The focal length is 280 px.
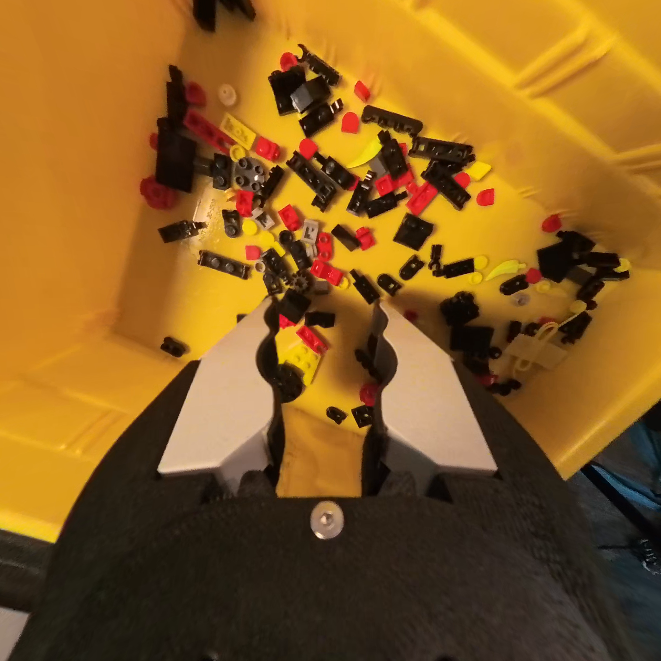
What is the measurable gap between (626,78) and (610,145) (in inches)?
1.10

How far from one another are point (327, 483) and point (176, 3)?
236mm

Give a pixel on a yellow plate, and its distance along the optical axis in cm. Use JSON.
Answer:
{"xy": [304, 361], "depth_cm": 18.1}

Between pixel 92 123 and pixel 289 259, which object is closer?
pixel 92 123

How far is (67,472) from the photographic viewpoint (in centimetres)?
11.0

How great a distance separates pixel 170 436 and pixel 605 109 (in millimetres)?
157

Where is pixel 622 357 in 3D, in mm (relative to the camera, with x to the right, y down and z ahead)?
(158, 14, 150)

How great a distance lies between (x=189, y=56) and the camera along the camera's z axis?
0.126m

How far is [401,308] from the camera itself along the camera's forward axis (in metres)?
0.171

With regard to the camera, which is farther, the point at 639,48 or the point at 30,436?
the point at 30,436

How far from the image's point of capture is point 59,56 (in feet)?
0.287

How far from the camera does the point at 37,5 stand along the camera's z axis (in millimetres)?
78

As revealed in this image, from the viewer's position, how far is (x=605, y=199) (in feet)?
0.407

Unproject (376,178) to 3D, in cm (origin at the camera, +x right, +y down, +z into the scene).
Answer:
(2.4, -7.8, 14.2)

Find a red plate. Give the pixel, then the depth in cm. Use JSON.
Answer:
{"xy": [312, 336], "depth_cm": 17.3}

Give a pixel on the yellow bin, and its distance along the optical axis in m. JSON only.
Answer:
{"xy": [89, 214], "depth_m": 0.123}

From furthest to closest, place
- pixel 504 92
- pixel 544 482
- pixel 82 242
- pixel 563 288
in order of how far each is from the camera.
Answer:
pixel 563 288 > pixel 82 242 > pixel 504 92 > pixel 544 482

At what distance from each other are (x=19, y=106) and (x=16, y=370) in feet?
0.349

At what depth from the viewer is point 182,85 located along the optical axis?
0.415ft

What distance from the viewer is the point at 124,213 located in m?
0.140

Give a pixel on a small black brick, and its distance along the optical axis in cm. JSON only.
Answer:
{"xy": [295, 304], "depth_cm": 16.1}
